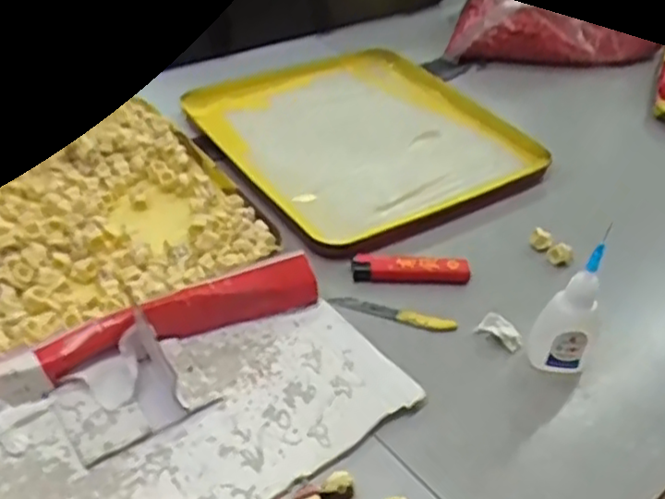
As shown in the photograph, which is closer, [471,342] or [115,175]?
[471,342]

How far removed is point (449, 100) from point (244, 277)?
0.33 meters

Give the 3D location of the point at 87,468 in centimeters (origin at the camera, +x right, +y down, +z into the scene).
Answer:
(-12.0, 10.7, 34.5)

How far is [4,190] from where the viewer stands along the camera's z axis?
48.8 cm

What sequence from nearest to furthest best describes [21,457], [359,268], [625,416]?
1. [21,457]
2. [625,416]
3. [359,268]

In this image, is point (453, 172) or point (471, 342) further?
point (453, 172)

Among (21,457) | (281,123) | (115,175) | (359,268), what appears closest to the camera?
(21,457)

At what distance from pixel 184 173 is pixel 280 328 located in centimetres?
17.2

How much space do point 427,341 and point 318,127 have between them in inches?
9.91

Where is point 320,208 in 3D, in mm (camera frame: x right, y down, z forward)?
(-9, -31, 527)

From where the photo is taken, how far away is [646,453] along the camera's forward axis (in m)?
0.37

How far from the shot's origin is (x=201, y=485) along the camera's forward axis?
34.3cm

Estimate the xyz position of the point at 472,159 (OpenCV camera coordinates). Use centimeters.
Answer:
(11.5, -7.4, 57.9)

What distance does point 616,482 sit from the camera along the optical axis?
1.187 feet

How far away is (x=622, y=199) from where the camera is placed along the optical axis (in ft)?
2.79

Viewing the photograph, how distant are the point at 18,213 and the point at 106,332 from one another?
0.14 m

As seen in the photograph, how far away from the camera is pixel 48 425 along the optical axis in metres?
0.36

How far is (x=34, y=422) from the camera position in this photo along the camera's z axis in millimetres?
358

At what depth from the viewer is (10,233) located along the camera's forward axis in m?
0.46

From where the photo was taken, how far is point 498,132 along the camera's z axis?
63.2 centimetres

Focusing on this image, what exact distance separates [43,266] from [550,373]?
0.31 meters

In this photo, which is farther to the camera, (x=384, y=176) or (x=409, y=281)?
(x=384, y=176)

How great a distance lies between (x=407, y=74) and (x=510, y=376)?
363 mm
